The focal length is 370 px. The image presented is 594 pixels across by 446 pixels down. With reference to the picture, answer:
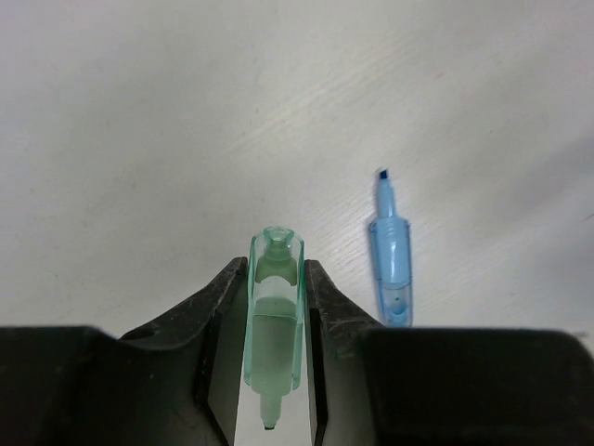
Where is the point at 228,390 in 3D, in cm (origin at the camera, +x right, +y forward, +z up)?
(-1.7, 9.8, -4.4)

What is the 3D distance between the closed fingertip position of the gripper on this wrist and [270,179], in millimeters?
111

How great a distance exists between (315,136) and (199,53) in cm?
9.2

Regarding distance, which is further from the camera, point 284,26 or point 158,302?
point 158,302

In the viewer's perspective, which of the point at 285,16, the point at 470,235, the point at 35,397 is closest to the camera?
the point at 35,397

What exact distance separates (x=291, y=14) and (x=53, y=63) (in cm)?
15.7

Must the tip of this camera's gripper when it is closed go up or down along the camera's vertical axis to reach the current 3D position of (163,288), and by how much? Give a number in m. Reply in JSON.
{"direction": "down", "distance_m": 0.028}

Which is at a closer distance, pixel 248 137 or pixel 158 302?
pixel 248 137

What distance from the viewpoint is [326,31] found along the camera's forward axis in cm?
23.2

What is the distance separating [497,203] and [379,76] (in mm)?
121

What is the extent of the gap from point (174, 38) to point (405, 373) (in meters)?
0.254

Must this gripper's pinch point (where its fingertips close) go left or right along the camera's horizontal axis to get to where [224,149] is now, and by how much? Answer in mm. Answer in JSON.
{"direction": "left", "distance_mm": 39}

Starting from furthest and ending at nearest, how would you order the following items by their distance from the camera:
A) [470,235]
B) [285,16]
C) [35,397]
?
[470,235] > [285,16] > [35,397]

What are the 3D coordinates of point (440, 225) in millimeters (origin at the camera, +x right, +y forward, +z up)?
(106, 257, 1)

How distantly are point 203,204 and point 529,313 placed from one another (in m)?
0.254

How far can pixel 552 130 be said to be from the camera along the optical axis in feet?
0.808

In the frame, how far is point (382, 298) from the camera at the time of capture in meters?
0.256

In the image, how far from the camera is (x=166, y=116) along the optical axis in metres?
0.240

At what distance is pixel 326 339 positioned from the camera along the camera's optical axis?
7.0cm

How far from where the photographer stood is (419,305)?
0.268m

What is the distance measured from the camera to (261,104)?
24.0 cm

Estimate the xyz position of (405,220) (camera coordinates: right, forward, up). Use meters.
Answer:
(0.079, 0.250, 0.004)

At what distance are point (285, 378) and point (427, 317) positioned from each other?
0.482 feet

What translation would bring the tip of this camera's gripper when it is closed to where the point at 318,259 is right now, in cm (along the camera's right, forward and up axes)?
(2.6, 11.1, -0.7)

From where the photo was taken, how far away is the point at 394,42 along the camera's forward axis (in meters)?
0.234

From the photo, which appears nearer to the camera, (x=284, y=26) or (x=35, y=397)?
(x=35, y=397)

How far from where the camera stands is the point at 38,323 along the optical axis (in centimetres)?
26.6
